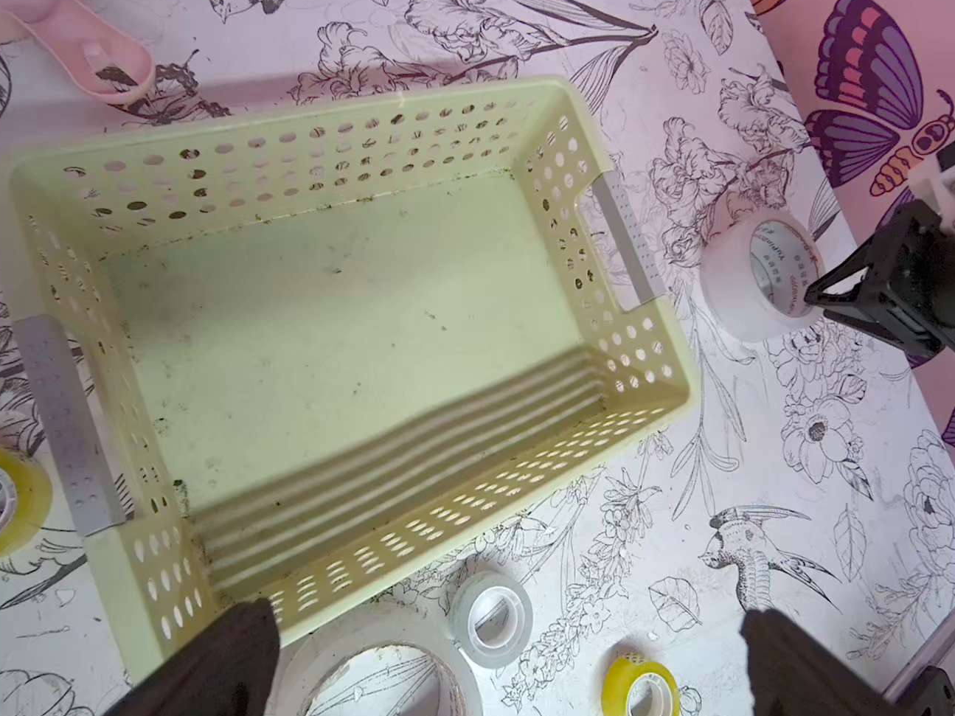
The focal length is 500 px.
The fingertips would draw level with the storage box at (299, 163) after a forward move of nine inches.
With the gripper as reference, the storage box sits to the left.
